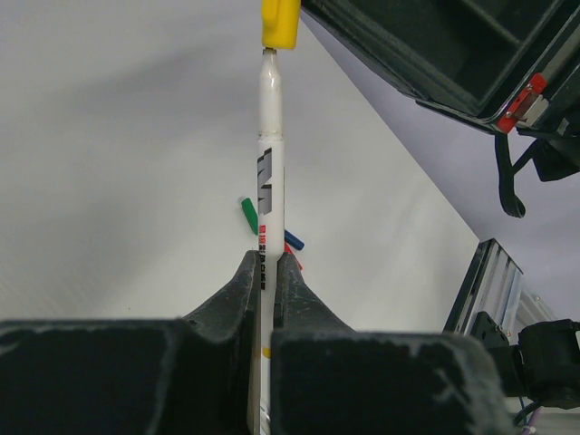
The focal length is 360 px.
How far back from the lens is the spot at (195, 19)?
0.495m
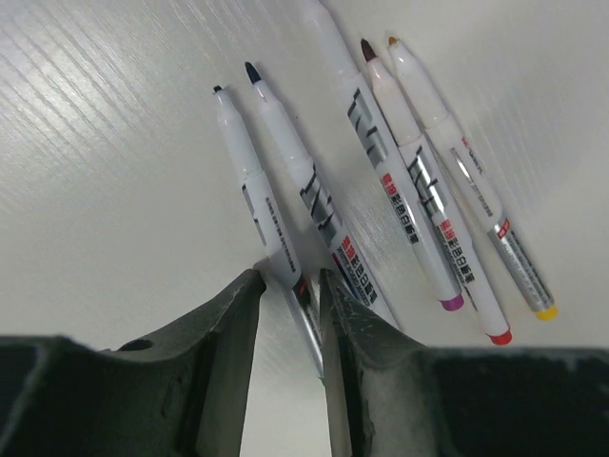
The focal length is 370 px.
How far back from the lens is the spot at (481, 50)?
0.121m
